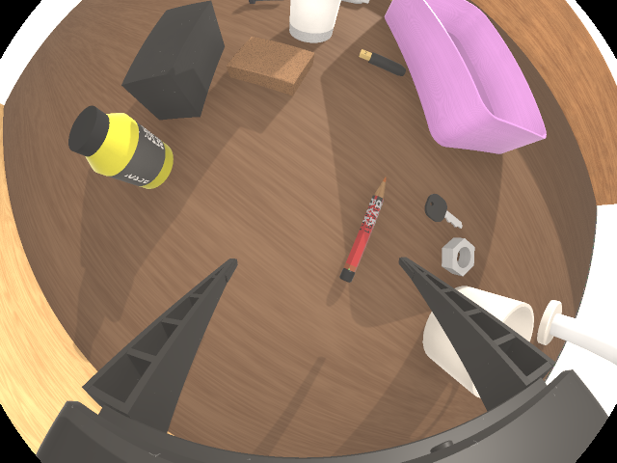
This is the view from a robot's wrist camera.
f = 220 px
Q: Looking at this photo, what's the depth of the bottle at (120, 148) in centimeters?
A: 9.6 cm
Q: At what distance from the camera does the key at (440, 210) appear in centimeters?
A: 18.4 cm
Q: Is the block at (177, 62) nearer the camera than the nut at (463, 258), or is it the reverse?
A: The block
